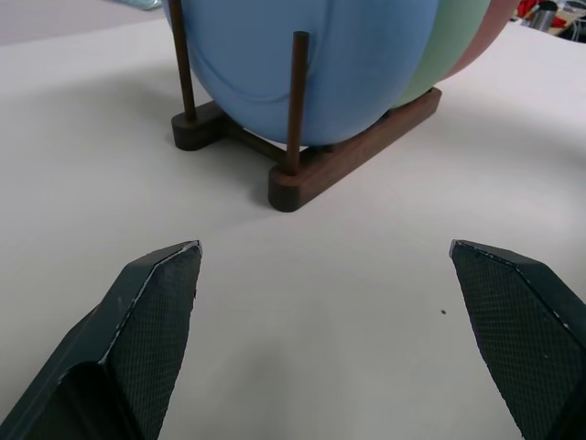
whether the spot at (297, 79) is farther from the viewer than the spot at (266, 196)
Answer yes or no.

no

Identify whichever of the spot at (125, 280) and the spot at (285, 168) lies farther from the camera.

In this photo, of the spot at (125, 280) and the spot at (285, 168), the more distant one is the spot at (285, 168).

Of the spot at (246, 148) and the spot at (215, 26), is the latter farther from the camera? Answer yes or no.

no

